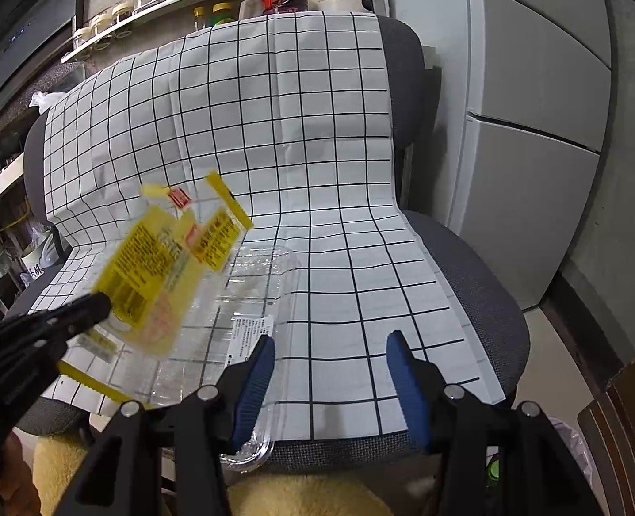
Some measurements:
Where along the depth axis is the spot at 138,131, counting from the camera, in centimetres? 33.3 cm
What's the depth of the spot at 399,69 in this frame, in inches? 13.5 in
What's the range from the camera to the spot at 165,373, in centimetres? 19.6 cm
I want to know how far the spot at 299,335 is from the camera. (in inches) 9.0 in
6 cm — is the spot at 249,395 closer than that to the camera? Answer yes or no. No
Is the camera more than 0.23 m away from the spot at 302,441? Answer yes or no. No
